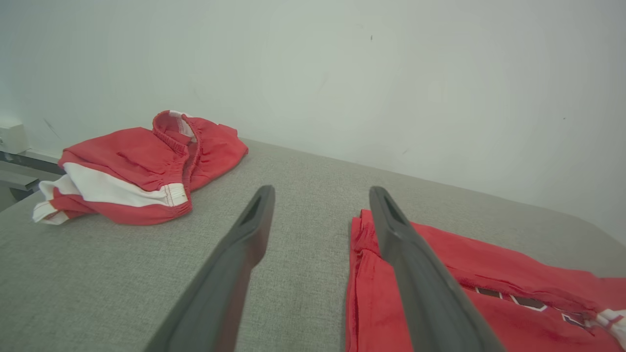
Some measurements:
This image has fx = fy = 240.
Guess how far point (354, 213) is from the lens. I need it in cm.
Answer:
31.6 cm.
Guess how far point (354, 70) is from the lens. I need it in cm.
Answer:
58.0 cm.
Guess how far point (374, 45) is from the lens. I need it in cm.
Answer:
55.4 cm.
